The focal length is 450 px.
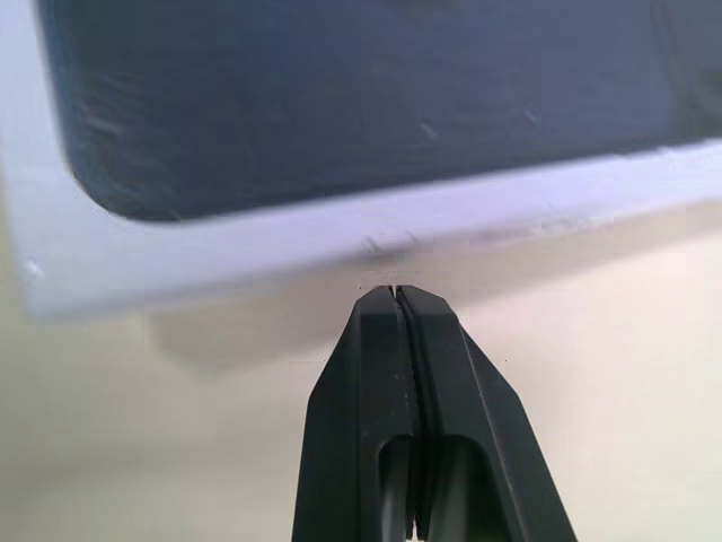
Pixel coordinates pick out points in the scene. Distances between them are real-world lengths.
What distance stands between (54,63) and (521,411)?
97 millimetres

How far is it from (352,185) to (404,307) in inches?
1.06

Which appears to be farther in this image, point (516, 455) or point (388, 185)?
point (388, 185)

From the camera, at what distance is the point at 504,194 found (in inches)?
3.85

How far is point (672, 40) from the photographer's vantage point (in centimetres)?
11.7

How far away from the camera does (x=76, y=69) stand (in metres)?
0.08

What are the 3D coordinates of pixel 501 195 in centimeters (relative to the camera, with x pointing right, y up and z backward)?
(3.2, 1.6, -9.8)

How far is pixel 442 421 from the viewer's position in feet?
0.20

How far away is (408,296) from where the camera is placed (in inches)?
3.40

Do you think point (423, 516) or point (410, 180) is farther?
point (410, 180)

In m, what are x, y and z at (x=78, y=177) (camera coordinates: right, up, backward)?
(-0.049, 0.016, -0.078)

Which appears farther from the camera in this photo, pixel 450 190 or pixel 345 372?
pixel 450 190

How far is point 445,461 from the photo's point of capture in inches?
2.36

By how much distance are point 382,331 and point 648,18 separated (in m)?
0.11

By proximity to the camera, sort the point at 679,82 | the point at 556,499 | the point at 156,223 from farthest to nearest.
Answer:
the point at 679,82, the point at 156,223, the point at 556,499

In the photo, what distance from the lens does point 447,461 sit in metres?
0.06

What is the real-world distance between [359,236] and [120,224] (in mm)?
44

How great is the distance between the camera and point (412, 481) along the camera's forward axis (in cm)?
6.3

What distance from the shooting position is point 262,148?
85mm

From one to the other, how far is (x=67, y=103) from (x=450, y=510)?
0.301 feet

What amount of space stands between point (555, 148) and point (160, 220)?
0.285ft

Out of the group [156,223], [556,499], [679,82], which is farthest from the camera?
[679,82]

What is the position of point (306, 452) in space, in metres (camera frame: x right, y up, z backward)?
(-0.007, -0.025, -0.060)
